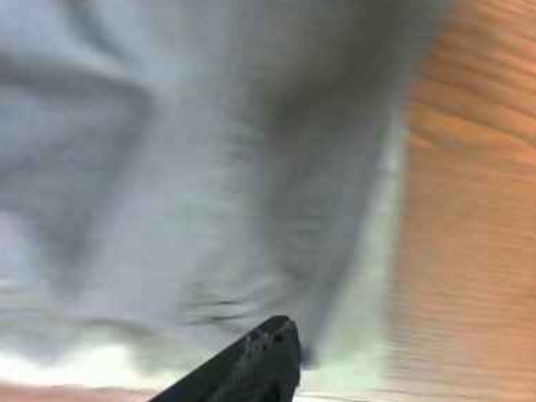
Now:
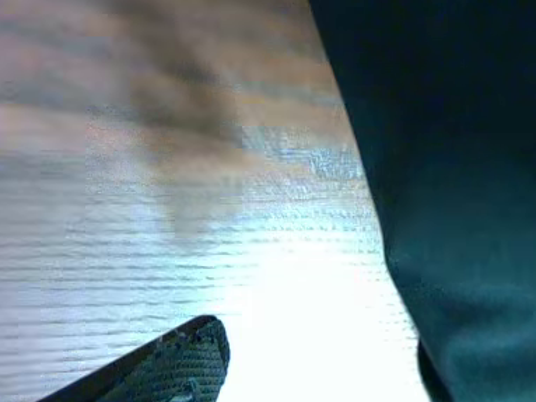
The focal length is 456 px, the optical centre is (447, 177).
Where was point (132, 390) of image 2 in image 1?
on the gripper
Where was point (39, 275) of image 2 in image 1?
[443, 200]
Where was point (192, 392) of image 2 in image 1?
on the gripper
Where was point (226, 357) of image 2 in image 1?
on the gripper
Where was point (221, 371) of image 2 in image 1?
on the gripper
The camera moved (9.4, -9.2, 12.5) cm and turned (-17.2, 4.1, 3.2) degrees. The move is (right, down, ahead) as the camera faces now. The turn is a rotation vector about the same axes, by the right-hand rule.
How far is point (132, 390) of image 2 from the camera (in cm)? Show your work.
Same point in image 1: it moves with the camera, so can't triangulate
Estimated depth ~ 6.8 cm
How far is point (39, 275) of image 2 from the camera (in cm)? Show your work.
Same point in image 1: (443, 200)
Lens distortion: too large to triangulate
Estimated depth ~ 12.8 cm
